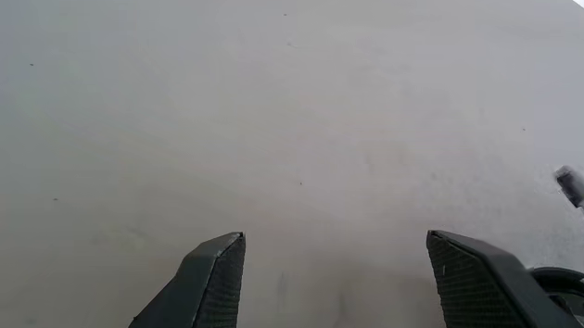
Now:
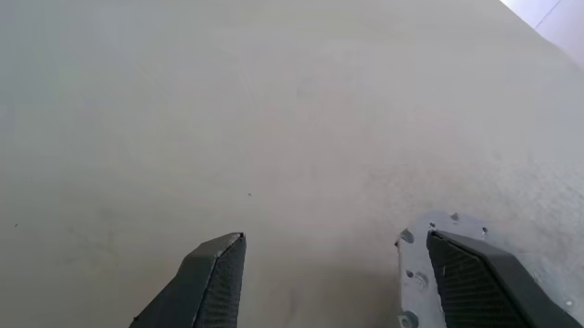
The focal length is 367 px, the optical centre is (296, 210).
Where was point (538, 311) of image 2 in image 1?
on the gripper
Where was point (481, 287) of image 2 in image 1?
on the gripper
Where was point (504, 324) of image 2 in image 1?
on the gripper
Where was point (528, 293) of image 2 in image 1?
on the gripper
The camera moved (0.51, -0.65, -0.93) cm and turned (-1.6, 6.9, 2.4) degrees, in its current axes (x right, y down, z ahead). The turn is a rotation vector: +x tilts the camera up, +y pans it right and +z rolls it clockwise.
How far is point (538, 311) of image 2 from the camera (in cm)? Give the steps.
Match in image 1: it moves with the camera, so can't triangulate
Depth ~ 6.2 cm
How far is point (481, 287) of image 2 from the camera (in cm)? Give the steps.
Match in image 1: it moves with the camera, so can't triangulate
Depth ~ 7.3 cm
